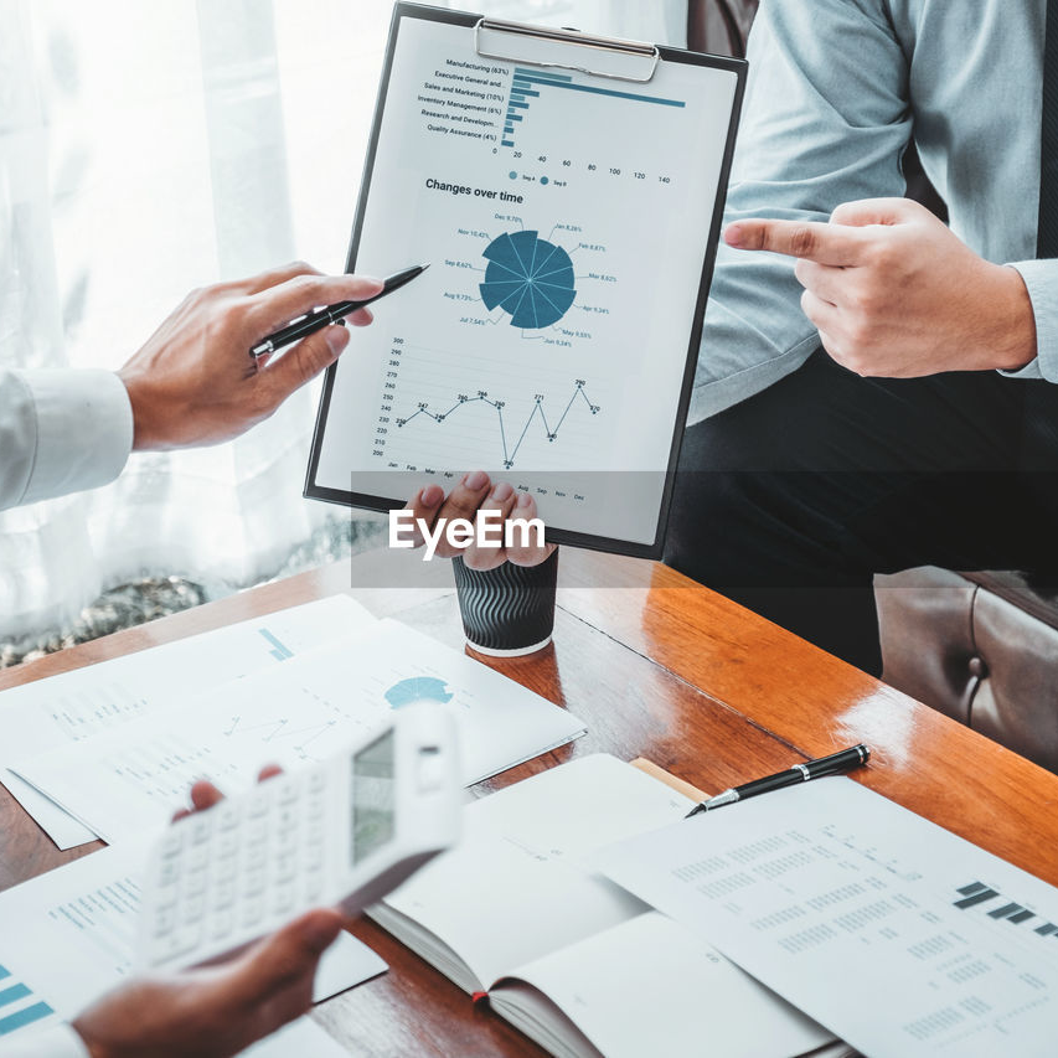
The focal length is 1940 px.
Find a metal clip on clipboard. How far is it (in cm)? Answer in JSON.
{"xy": [566, 50], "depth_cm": 132.9}
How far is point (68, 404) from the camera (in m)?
1.244
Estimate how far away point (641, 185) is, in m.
1.320
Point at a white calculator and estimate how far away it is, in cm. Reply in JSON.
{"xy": [304, 841], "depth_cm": 93.4}
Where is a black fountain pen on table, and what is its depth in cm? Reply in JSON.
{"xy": [788, 777], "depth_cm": 119.0}
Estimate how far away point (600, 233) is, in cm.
132.4
